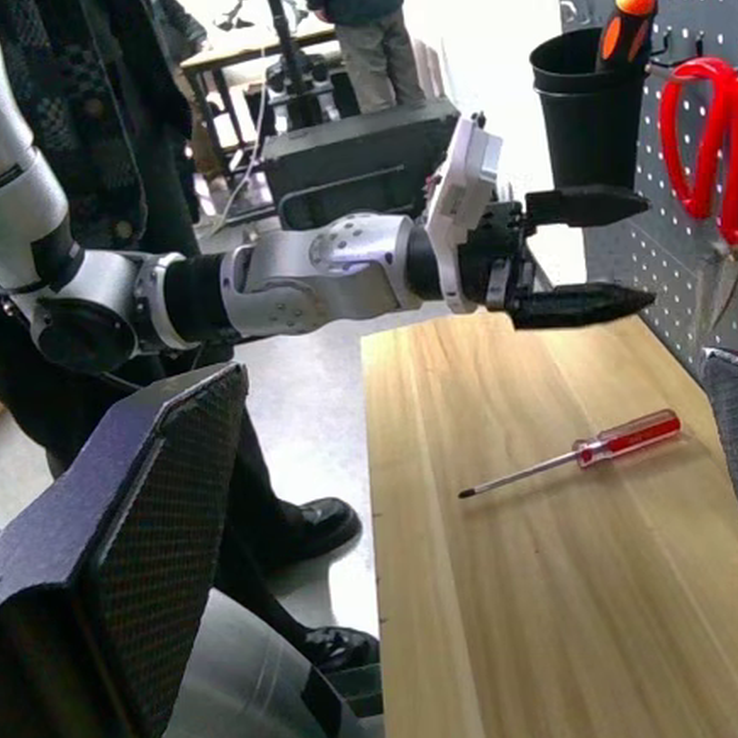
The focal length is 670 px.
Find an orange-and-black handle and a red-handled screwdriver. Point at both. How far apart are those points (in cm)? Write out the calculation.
Orange-and-black handle: pixel (625, 38), depth ~ 39.1 cm
Red-handled screwdriver: pixel (655, 428), depth ~ 50.7 cm
Offset in the image plane ~ 25.2 cm
Depth offset = 50.7 - 39.1 = 11.6 cm
Straight-line distance = sqrt(offset in the image plane**2 + depth offset**2) = sqrt(25.2**2 + 11.6**2) = 27.7 cm
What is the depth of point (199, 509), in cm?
8.0
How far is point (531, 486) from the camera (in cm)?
50.7
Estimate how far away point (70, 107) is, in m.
0.756
